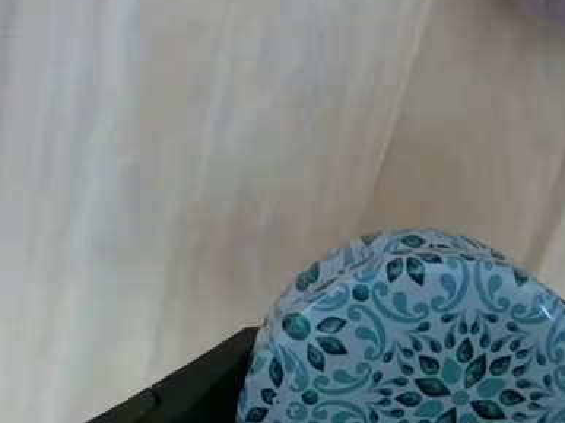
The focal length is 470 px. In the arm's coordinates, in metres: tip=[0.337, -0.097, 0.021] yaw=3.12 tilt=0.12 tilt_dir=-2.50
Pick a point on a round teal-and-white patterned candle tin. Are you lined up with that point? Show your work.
Round teal-and-white patterned candle tin: at (424, 374)
Going straight down, the gripper lands at: (397, 341)
Offset right in the image ≈ -0.002 m
Offset up in the image ≈ 0.011 m, ignoring height (the point only appears below the landing spot because of the viewpoint)
Image right, in the arm's axes = (cos(yaw), sin(yaw)) = (cos(3.12), sin(3.12)) = (-1.000, 0.022)
Image up, in the arm's axes = (-sin(yaw), cos(yaw)) = (-0.022, -1.000)
Move = offset right · image right + offset up · image up = -0.002 · (-1.000, 0.022) + 0.011 · (-0.022, -1.000) = (0.002, -0.011) m
New position = tip + move = (0.337, -0.097) + (0.002, -0.011) = (0.339, -0.108) m
Length of the move = √(0.002² + (-0.011)²) = 0.011 m
Lined up (within 0.02 m)? 0.011 < 0.02, so yes
